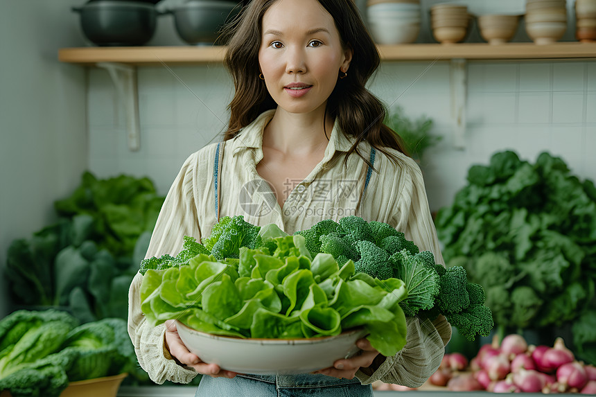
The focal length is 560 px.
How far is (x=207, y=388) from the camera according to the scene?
0.77 m

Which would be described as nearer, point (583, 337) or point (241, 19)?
point (241, 19)

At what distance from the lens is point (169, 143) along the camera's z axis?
6.61 feet

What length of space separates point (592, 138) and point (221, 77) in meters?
1.38

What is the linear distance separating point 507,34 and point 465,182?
1.68ft

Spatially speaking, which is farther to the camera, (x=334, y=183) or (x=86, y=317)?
(x=86, y=317)

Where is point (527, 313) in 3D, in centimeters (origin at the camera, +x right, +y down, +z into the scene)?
(68, 34, 165)

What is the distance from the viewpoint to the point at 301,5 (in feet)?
2.55

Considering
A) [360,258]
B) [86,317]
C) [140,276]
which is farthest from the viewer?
[86,317]

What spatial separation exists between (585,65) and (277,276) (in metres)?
1.55

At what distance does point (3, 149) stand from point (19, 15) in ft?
1.34

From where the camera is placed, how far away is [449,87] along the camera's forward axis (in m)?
1.90

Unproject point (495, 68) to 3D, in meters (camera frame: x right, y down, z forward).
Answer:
(0.66, -0.43, 1.87)

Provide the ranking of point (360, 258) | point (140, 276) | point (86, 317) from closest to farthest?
point (360, 258), point (140, 276), point (86, 317)

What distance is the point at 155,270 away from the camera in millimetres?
641

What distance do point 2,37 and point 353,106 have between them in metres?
1.22

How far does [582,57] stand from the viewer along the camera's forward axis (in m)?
1.70

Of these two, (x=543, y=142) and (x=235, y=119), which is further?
(x=543, y=142)

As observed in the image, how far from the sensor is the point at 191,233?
847 mm

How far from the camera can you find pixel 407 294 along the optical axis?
0.58 metres

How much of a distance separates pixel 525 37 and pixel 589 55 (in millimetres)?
217

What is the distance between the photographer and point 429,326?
75 cm

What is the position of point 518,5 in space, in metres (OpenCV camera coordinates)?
(0.70, -0.61, 1.76)
